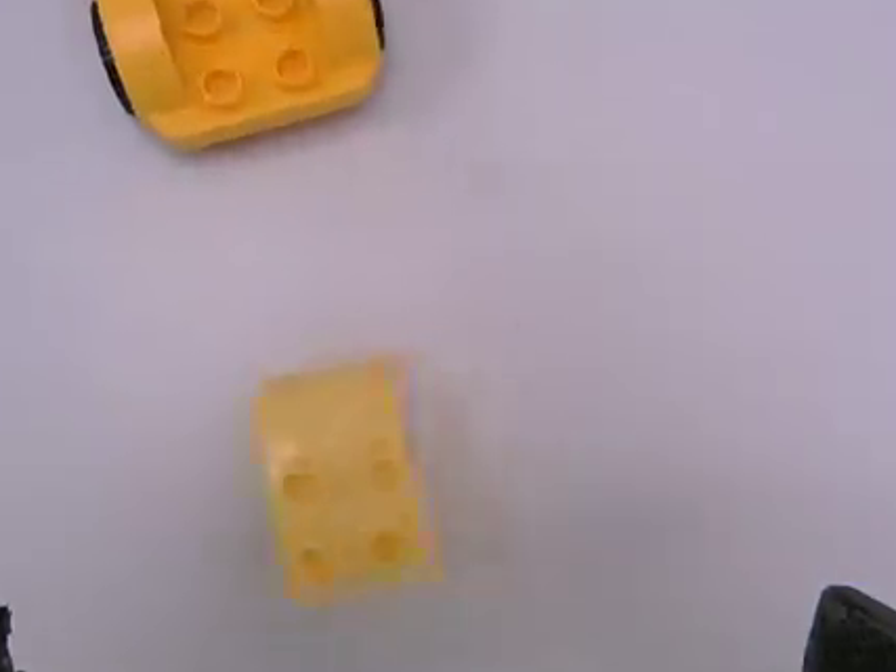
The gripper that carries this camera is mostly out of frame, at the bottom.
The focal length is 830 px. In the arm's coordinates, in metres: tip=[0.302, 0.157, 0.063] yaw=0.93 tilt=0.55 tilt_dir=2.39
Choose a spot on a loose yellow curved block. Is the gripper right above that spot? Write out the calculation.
Loose yellow curved block: pixel (343, 479)
Spot straight below the gripper: (386, 543)
Error right in the image ≈ -0.010 m
Error up in the image ≈ 0.013 m
Image right, in the arm's axes = (cos(yaw), sin(yaw)) = (cos(0.93), sin(0.93)) = (0.598, 0.802)
Image up, in the arm's axes = (-sin(yaw), cos(yaw)) = (-0.802, 0.598)
Move = error right × image right + error up × image up = -0.010 × (0.598, 0.802) + 0.013 × (-0.802, 0.598) = (-0.016, 0.000) m
New position = tip + move = (0.302, 0.157) + (-0.016, 0.000) = (0.286, 0.157) m
Length of the move = √((-0.016)² + 0.000²) = 0.016 m
Lined up (within 0.02 m)? 0.016 < 0.02, so yes
